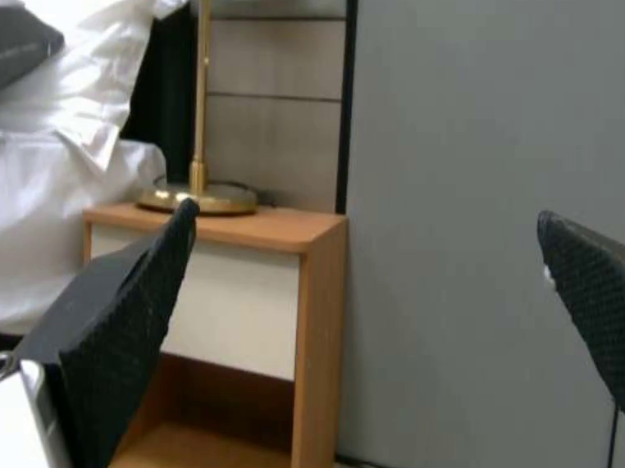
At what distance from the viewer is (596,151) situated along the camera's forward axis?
0.655 m

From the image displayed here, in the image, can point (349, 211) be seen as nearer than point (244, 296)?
No

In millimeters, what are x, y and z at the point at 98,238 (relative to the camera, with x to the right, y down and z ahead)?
(-341, 5, 650)

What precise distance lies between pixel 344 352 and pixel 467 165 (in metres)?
0.378

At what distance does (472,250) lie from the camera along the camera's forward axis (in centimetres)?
73.7

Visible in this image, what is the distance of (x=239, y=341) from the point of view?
583 millimetres

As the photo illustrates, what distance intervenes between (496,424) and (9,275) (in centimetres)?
82.5

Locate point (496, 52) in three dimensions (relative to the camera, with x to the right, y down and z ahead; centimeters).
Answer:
(33.7, -25.0, 70.5)

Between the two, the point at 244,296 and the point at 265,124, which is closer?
the point at 244,296

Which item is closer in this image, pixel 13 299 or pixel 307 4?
pixel 13 299

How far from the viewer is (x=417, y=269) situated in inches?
30.61

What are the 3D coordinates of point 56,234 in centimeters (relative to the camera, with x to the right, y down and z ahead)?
(-39.9, 0.1, 63.9)

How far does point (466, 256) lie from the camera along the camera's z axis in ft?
2.435

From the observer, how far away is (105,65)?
77.9 centimetres

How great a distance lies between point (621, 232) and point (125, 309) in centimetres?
80.8

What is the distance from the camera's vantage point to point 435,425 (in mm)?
779

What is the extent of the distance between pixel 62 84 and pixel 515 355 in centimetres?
90.2

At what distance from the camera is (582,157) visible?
663 mm

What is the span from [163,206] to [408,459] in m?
0.598

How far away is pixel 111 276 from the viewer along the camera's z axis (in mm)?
93

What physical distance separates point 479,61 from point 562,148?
0.189 meters
